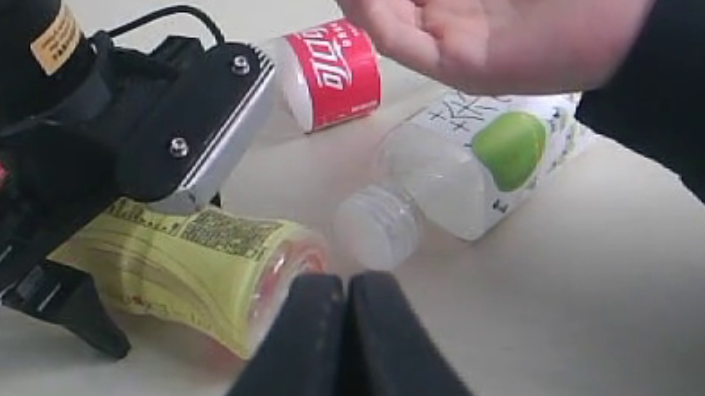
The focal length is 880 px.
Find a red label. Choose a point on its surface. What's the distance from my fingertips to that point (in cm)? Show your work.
Where the fingertips would meet: at (336, 327), depth ≈ 12.0 cm
Red label: at (336, 54), depth ≈ 54.3 cm
Forward = object depth - fingertip depth = 54.3 - 12.0 = 42.3 cm
Right of the fingertips ≈ -0.2 cm
Down from the fingertips ≈ -5.5 cm
Total distance = √(forward² + right² + down²) = √(42.3² + (-0.2)² + (-5.5)²) = 42.7 cm
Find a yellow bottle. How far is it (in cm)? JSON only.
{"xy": [212, 271], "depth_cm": 39.0}
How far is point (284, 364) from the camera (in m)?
0.090
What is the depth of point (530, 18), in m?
0.318
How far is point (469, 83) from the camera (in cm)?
32.5
